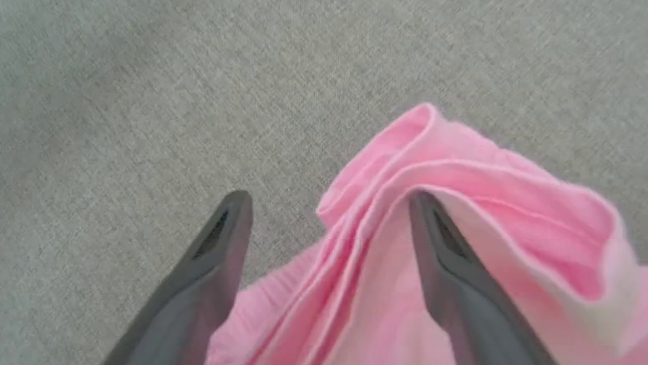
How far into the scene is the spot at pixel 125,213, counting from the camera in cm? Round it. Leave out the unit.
17
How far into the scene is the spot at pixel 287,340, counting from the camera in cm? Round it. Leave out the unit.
14
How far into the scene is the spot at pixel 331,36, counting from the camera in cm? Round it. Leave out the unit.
17
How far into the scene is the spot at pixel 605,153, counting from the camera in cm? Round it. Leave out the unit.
16
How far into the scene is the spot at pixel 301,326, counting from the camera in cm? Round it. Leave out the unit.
15
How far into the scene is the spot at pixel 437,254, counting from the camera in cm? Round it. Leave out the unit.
9
